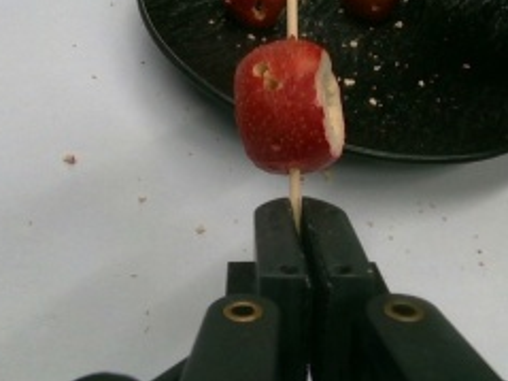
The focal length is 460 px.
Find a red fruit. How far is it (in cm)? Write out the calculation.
Location: (283, 79)
Edges: (280, 42), (295, 167)
Size in pixels = √((295 - 280)² + (167 - 42)²) = 126 px
True size ≈ 2.3 cm
Distance = focal length × true size / size in pixels = 460 × 2.3 / 126 = 8.4 cm
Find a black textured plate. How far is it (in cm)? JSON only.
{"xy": [453, 75], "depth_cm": 21.8}
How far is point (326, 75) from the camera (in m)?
0.086
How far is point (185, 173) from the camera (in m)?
0.174
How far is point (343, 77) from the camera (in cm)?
20.6
